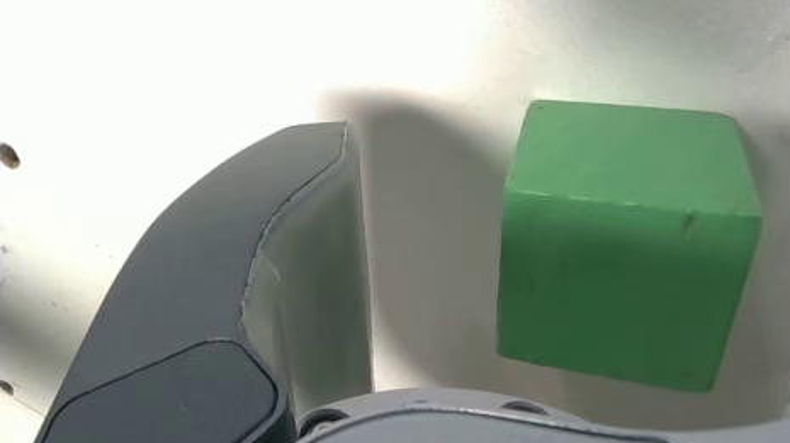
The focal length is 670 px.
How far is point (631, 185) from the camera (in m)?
0.113
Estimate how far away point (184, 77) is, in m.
0.174
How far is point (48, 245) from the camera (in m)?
0.231
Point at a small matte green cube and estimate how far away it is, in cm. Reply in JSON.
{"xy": [631, 228], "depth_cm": 11.0}
